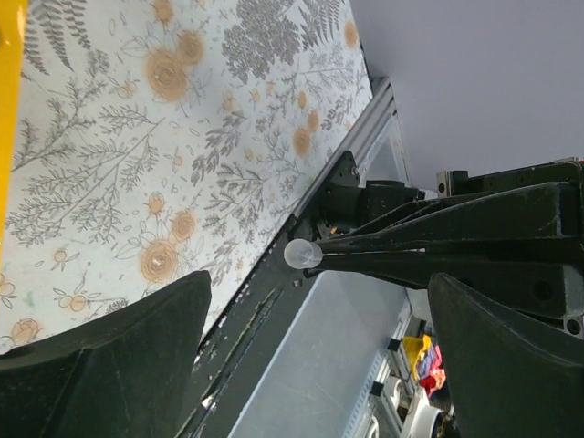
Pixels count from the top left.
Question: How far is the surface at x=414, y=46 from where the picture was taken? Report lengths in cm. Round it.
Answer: 68 cm, roughly.

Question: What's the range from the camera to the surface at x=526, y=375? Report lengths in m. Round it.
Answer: 0.07 m.

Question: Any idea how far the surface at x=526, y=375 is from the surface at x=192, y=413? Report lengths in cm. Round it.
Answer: That's roughly 44 cm.

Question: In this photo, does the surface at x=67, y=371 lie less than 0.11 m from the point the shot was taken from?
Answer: yes

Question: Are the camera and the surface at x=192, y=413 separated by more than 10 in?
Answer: yes

